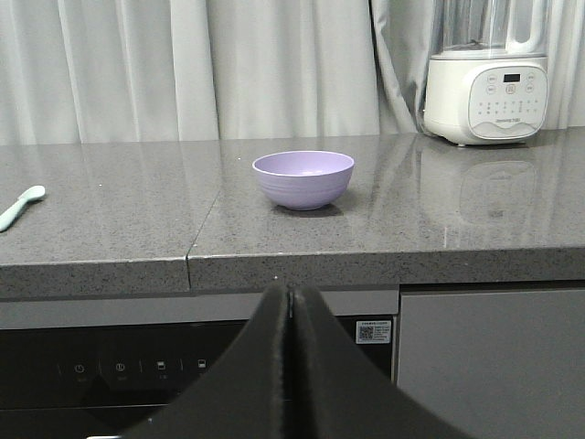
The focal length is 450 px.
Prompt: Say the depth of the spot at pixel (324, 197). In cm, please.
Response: 56.2 cm

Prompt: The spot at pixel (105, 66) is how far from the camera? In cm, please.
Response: 104.0 cm

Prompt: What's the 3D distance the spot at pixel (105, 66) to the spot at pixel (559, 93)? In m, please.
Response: 1.028 m

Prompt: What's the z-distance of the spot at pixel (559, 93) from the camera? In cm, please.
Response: 104.2 cm

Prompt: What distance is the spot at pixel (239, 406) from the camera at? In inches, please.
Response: 2.6 in

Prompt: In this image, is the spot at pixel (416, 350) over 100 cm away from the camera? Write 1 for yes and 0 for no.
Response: 0

